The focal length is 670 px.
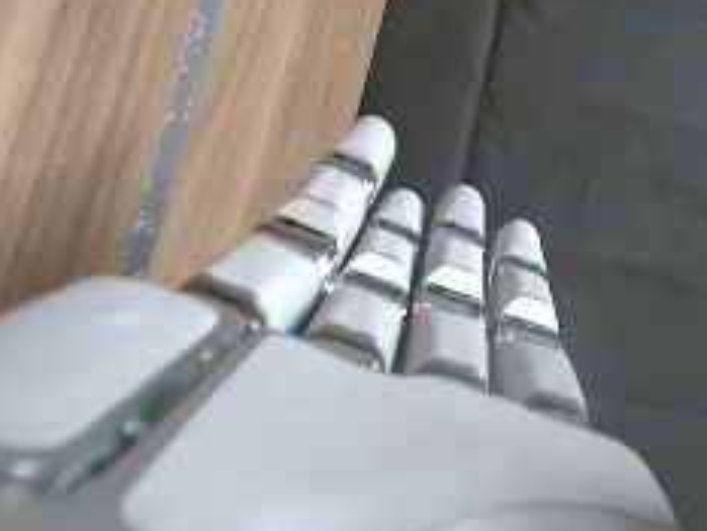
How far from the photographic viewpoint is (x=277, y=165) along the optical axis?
14.63 inches

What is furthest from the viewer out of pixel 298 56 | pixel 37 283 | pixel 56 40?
pixel 298 56

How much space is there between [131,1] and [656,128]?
395mm

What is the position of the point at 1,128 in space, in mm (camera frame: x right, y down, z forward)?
(-76, -30, 179)

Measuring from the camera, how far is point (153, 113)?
24.0 cm

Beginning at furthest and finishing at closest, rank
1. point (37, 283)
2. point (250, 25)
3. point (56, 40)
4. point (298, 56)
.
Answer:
point (298, 56) > point (250, 25) > point (37, 283) > point (56, 40)

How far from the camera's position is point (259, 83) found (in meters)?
0.315

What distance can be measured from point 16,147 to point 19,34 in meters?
0.025

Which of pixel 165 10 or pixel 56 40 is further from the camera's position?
pixel 165 10

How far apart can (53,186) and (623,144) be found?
1.311 ft

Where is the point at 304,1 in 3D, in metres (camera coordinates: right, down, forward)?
(-0.021, -0.120, 0.342)

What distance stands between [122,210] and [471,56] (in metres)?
0.332

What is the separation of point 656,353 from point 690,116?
0.173 metres

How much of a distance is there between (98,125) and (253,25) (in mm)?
100

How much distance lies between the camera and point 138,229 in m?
0.251

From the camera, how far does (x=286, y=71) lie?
1.135ft

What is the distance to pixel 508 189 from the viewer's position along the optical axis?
49.6 centimetres

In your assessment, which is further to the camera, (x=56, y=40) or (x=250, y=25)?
(x=250, y=25)

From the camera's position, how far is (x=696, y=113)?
471 mm

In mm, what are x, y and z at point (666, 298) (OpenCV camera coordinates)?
(238, 25, 477)

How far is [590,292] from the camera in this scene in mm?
488

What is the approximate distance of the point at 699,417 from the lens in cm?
47.5
